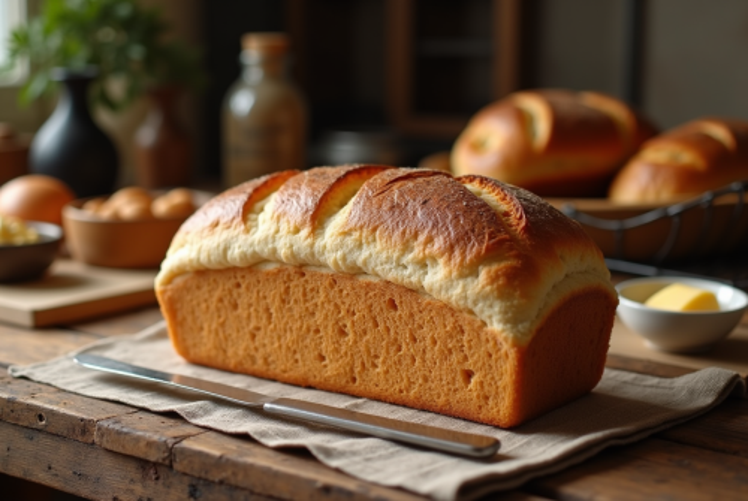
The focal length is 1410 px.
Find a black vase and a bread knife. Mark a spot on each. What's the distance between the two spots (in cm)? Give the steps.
Black vase: pixel (75, 141), depth ≈ 128.0 cm
Bread knife: pixel (308, 410), depth ≈ 76.7 cm
Gap in the image plane ≈ 29.9 cm
Depth gap = 128.0 - 76.7 = 51.3 cm
Straight-line distance = sqrt(gap in the image plane^2 + depth gap^2) = sqrt(29.9^2 + 51.3^2) = 59.4 cm
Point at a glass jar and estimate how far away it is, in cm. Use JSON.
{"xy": [264, 114], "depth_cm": 135.8}
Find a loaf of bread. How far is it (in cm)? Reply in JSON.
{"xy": [394, 292], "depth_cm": 79.4}
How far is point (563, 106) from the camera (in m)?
1.170
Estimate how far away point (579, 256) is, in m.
0.794
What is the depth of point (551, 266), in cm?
77.2
